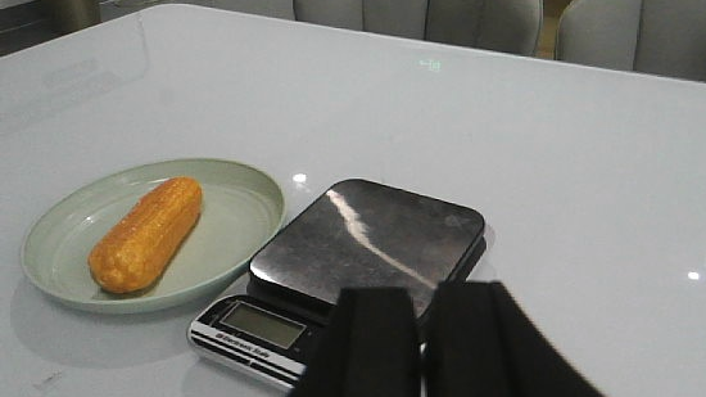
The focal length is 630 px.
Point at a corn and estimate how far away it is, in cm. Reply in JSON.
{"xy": [132, 256], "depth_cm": 45.2}
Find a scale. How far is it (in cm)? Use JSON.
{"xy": [369, 234], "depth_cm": 47.5}
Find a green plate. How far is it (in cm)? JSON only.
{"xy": [244, 202], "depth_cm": 56.7}
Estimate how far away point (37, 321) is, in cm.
45.5
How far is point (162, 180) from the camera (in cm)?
58.7
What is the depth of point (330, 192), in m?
0.53
